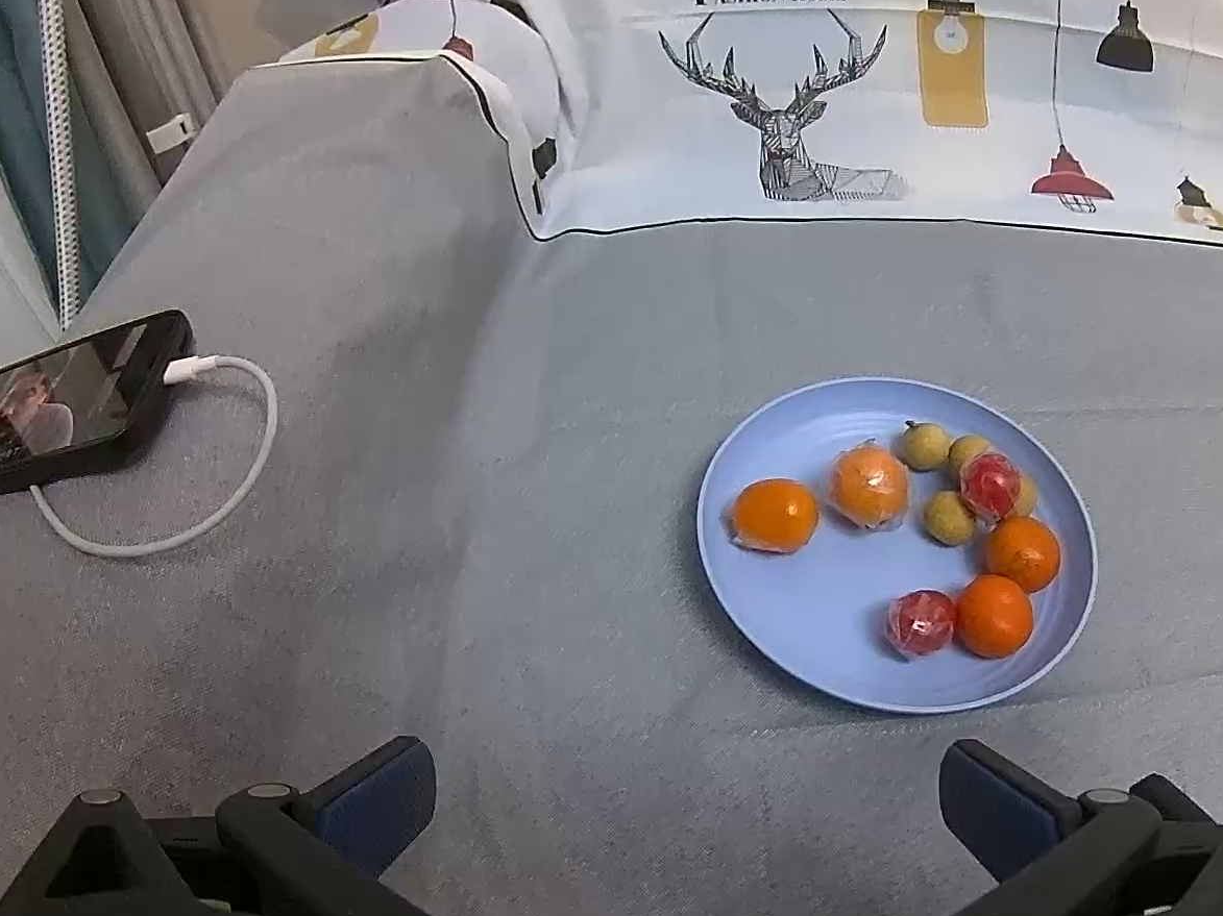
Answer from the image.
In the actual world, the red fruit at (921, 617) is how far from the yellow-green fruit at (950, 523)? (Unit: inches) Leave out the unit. 2.5
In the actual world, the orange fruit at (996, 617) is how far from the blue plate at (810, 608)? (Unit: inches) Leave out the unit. 3.4
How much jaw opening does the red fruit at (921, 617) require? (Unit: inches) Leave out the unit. 1.2
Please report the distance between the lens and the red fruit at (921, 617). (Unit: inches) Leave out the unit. 13.0
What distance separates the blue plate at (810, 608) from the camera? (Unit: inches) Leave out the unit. 14.3
